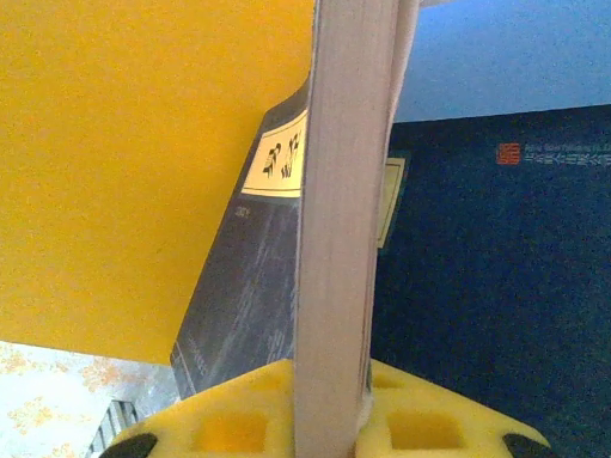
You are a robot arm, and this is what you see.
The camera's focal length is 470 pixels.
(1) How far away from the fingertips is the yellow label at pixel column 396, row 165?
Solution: 0.072 m
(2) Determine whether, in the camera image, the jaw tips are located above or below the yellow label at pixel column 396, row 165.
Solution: below
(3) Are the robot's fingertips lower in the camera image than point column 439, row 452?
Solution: no
